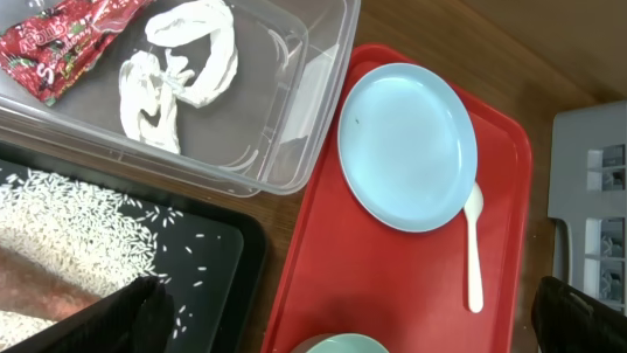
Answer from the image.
Among the spoon near <474, 203> and the red wrapper near <49, 48>, the end effector's fingertips are closer to the red wrapper.
I need to move sideways to line up with the plate near <406, 137>, and the move is 62 millimetres right.
The lateral correction needed for the red plastic tray near <373, 278> is to the right.
